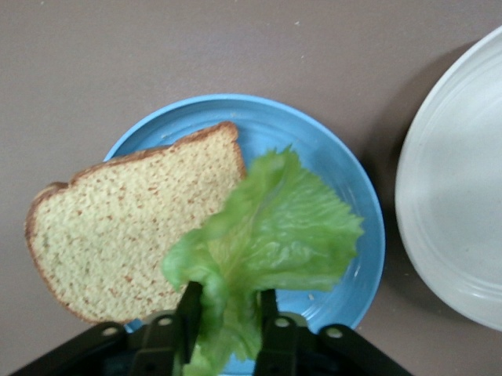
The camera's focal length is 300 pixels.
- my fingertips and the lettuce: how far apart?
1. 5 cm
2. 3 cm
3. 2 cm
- 1.
